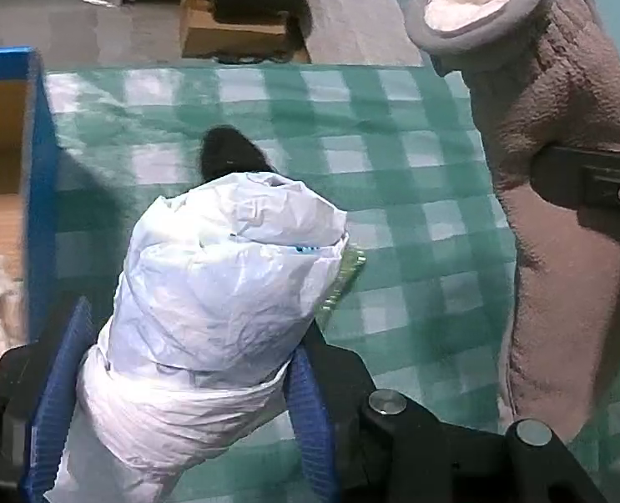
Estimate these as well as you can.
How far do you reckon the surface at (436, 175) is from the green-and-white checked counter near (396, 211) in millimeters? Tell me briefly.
approx 52 millimetres
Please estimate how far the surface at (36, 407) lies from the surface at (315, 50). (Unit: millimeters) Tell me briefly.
My estimate is 1234 millimetres.
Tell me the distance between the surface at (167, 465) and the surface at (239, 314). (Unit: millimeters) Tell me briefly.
About 39 millimetres, straight-line.
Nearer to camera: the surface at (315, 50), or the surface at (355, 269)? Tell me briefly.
Looks like the surface at (355, 269).
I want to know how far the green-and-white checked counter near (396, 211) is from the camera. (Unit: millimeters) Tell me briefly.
About 382 millimetres from the camera.
